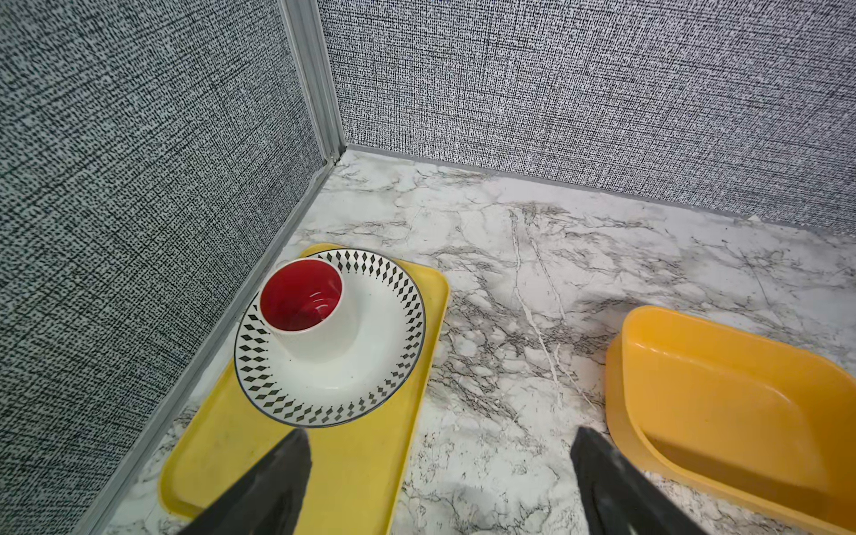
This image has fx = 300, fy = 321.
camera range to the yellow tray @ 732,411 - 33.6 centimeters
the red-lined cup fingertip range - 28.4 centimeters
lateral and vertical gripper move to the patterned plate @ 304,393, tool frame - 13.8 centimeters to the left and 15.7 centimeters down
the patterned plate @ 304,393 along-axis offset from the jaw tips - 16.2 centimeters
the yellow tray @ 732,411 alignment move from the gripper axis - 33.3 centimeters to the right and 19.4 centimeters down
